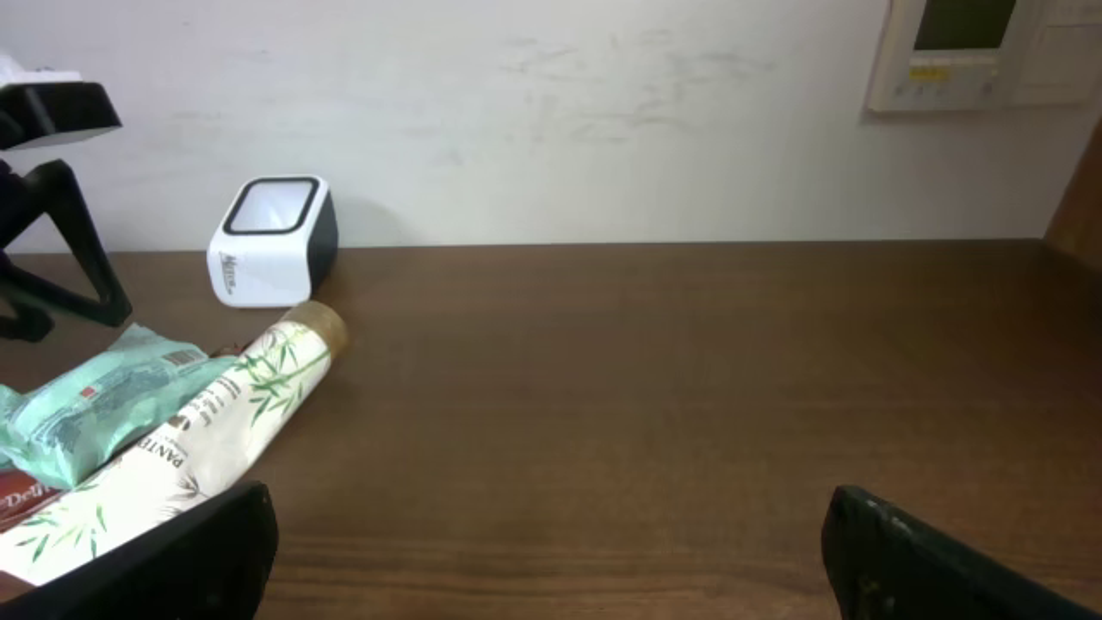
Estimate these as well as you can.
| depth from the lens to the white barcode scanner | 19.3 in |
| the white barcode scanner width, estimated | 4.5 in |
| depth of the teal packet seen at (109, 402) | 11.8 in |
